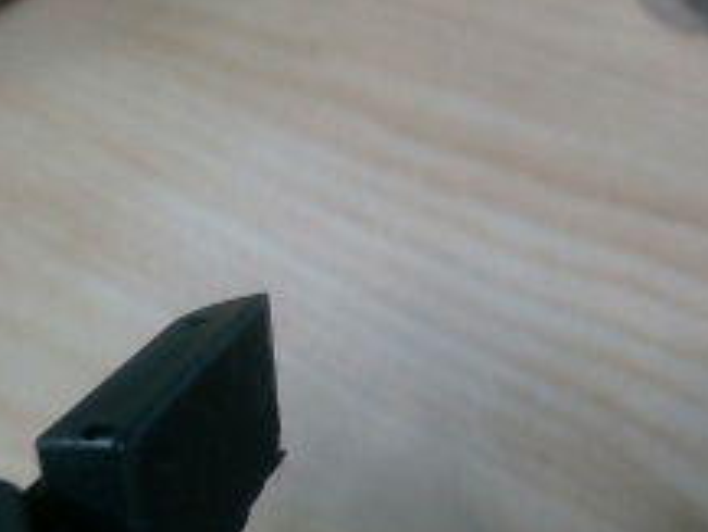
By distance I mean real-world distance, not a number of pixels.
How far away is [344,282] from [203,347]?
0.07 metres

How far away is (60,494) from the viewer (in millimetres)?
68

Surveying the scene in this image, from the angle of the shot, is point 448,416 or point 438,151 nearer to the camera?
point 448,416

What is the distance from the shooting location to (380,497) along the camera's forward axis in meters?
0.12

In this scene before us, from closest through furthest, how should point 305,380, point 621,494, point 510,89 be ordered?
point 621,494 → point 305,380 → point 510,89

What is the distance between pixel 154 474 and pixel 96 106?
0.14 meters

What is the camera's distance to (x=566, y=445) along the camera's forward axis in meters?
0.12

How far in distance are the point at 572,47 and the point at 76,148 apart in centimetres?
12.8

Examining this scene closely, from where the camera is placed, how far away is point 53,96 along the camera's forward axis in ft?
0.65

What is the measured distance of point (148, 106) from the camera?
0.627 feet

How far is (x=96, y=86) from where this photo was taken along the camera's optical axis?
0.652 feet

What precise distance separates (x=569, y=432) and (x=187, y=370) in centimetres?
7.1

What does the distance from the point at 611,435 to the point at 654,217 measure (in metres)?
0.05

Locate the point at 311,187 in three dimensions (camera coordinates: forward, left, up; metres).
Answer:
(0.166, 0.009, 0.018)

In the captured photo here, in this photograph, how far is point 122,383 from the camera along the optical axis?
76mm

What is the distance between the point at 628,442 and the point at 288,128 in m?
0.11

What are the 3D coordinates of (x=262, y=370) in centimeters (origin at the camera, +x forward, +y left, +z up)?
(9.6, 1.2, -1.4)

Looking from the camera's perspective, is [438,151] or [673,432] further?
[438,151]

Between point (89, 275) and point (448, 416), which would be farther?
point (89, 275)

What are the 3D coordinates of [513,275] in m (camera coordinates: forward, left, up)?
(0.143, -0.033, -0.002)

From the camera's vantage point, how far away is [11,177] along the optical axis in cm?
18.0

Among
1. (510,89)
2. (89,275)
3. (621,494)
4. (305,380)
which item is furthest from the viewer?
(510,89)

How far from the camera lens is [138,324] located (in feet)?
0.48
